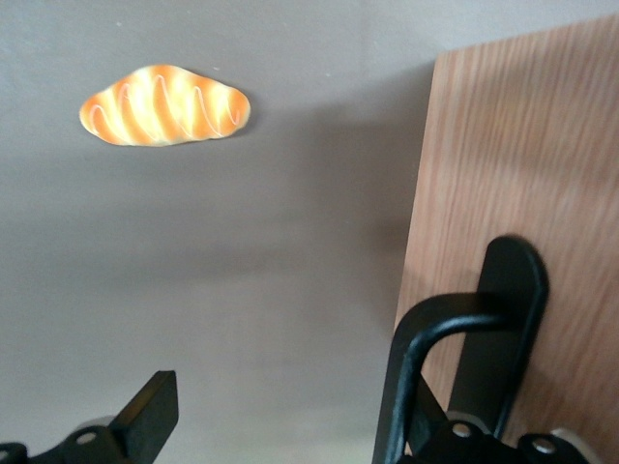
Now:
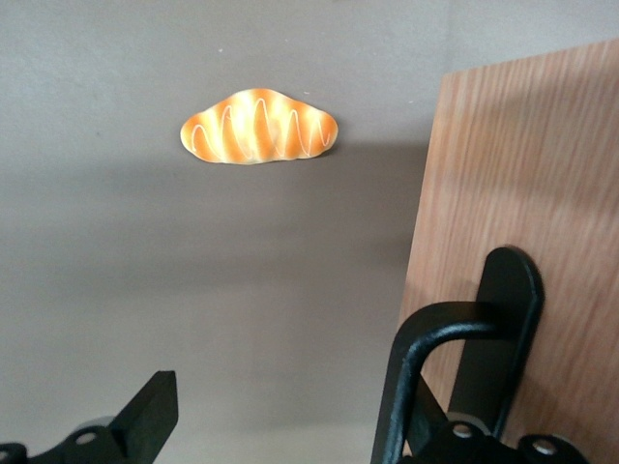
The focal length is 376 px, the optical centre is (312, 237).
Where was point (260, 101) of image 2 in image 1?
[159, 78]
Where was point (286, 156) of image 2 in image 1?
[195, 136]
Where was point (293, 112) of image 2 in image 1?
[196, 89]
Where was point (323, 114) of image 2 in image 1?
[232, 91]
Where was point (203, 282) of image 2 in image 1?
[129, 269]
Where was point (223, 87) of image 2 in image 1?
[127, 64]
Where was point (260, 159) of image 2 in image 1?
[168, 140]
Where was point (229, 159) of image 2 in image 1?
[135, 141]
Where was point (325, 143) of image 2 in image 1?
[235, 121]
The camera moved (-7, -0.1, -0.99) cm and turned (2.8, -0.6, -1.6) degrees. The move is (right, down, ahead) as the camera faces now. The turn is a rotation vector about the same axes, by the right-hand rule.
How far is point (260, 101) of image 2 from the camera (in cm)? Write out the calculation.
Same point in image 1: (159, 78)
Lens distortion: small
Without the rotation = (159, 78) rotated by (-2.8, 0.6, 1.6) degrees = (171, 96)
Parallax in x = 171 − 260 = -89 px
Pixels from centre = 171 − 312 = -141 px
Depth = (focal length × move right − pixels from centre × move ahead) / parallax = (376 × (-7) − (-141) × (-0.99)) / (-89) = (-2632 − 139.59) / (-89) = -2771.59 / (-89) = 31.1 cm
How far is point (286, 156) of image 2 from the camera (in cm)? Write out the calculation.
Same point in image 1: (195, 136)
Lens distortion: small
Without the rotation = (195, 136) rotated by (-2.8, 0.6, 1.6) degrees = (203, 153)
Parallax in x = 203 − 286 = -83 px
Pixels from centre = 203 − 312 = -109 px
Depth = (focal length × move right − pixels from centre × move ahead) / parallax = (376 × (-7) − (-109) × (-0.99)) / (-83) = (-2632 − 107.91) / (-83) = -2739.91 / (-83) = 33.0 cm
